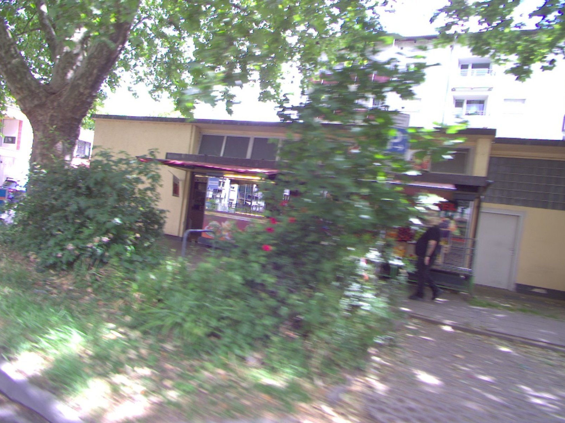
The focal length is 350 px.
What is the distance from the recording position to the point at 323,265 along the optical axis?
4.12 meters

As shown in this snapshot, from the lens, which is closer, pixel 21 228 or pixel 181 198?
pixel 21 228

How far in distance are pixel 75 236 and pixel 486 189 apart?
28.8 feet

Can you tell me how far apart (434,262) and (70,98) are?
7831 millimetres

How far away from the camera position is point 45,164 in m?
6.78

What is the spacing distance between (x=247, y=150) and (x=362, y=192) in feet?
27.2

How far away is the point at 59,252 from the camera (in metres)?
5.38

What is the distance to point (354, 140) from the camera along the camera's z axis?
3.66 meters

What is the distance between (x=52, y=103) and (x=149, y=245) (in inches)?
135

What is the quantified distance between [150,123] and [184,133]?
161 cm

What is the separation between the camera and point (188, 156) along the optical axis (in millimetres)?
10838

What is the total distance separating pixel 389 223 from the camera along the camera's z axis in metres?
4.13

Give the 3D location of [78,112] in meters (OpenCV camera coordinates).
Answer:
(-4.20, -1.96, 7.01)

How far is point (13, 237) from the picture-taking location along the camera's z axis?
6005 millimetres

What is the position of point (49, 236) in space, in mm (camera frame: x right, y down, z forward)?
(-3759, 388, 5444)

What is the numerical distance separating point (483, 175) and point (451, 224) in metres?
1.78

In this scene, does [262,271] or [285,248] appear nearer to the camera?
[262,271]

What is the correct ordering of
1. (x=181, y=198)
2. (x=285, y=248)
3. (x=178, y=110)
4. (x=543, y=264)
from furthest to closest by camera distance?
(x=181, y=198) → (x=543, y=264) → (x=285, y=248) → (x=178, y=110)

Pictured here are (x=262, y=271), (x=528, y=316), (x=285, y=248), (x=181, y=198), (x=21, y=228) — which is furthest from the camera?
(x=181, y=198)

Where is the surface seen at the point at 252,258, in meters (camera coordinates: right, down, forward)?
(-0.35, 0.53, 4.07)

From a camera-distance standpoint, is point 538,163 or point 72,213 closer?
point 72,213

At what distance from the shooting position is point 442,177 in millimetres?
8500

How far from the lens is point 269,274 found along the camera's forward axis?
453cm
